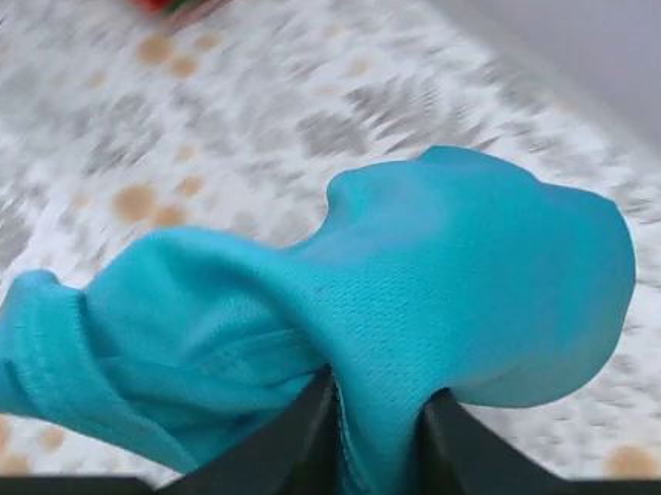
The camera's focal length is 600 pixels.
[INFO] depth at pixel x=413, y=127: 59.5 centimetres
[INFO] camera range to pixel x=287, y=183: 58.3 centimetres
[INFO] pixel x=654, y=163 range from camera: 55.2 centimetres
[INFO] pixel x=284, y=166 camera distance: 59.2 centimetres
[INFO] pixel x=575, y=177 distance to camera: 55.4 centimetres
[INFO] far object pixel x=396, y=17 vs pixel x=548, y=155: pixel x=396, y=17
